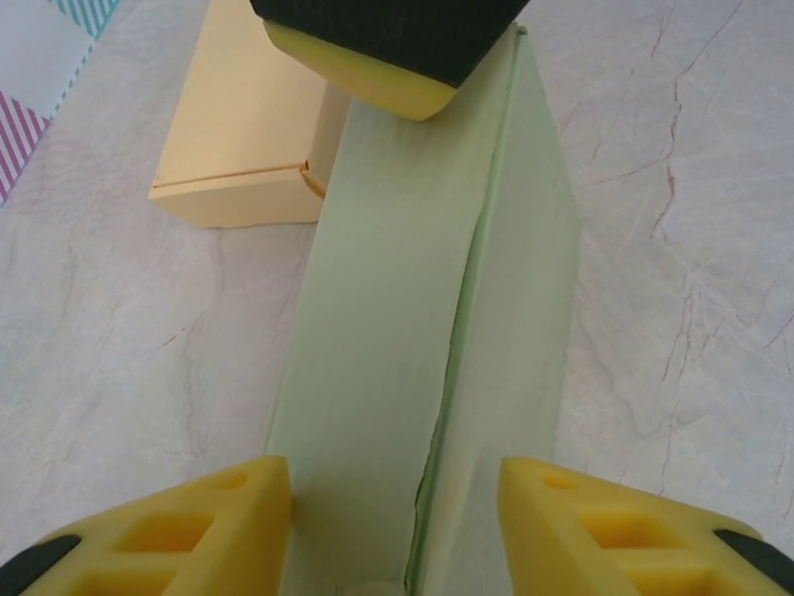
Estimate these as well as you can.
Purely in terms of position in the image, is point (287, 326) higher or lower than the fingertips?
higher
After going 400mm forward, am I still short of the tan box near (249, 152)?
no
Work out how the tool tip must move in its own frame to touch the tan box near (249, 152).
left by 2.6in, up by 1.4in and forward by 6.4in
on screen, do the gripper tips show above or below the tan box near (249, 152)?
below
